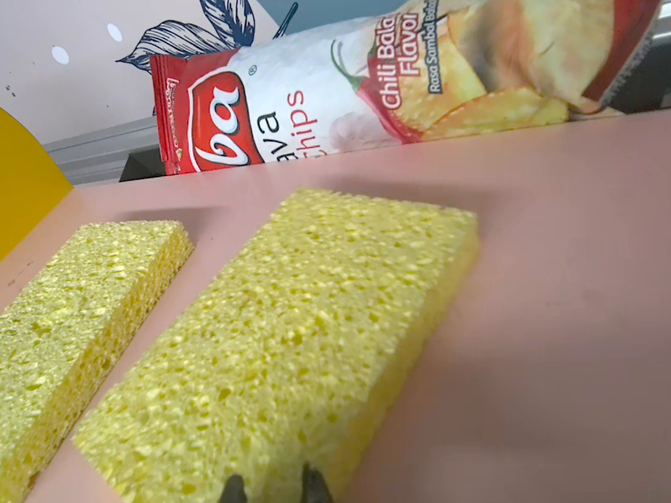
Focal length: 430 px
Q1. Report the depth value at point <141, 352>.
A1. 16.6 cm

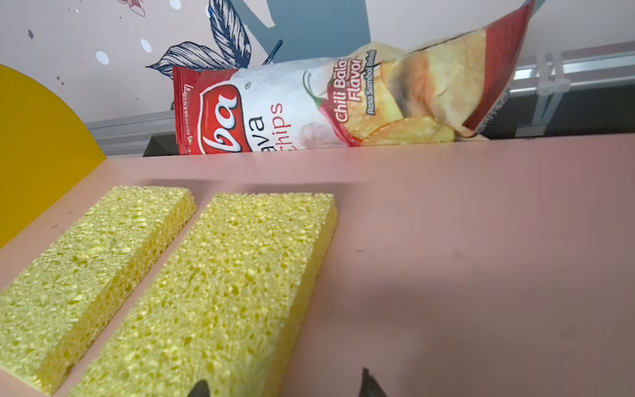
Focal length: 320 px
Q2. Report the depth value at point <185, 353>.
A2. 11.7 cm

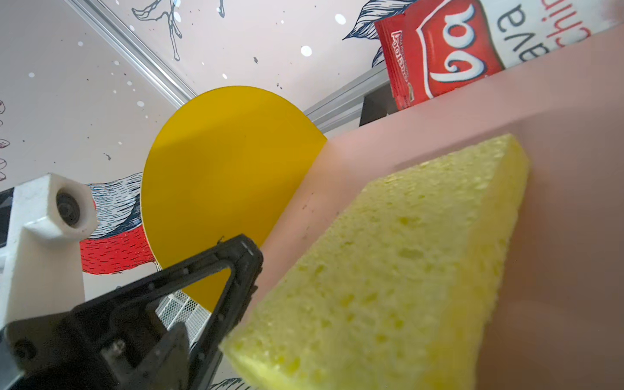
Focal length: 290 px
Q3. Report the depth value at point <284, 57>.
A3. 41.2 cm

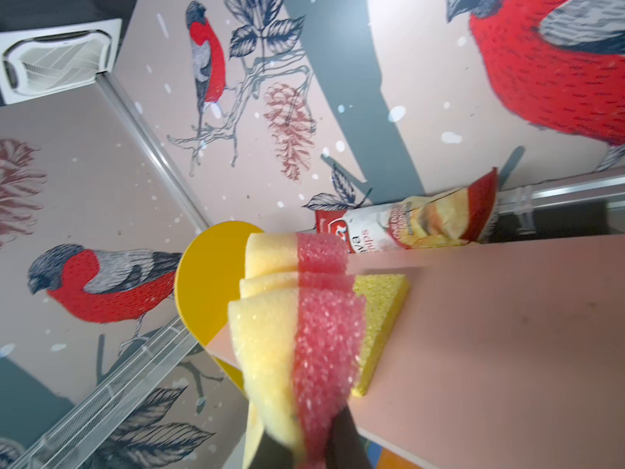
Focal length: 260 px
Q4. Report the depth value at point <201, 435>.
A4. 74.5 cm

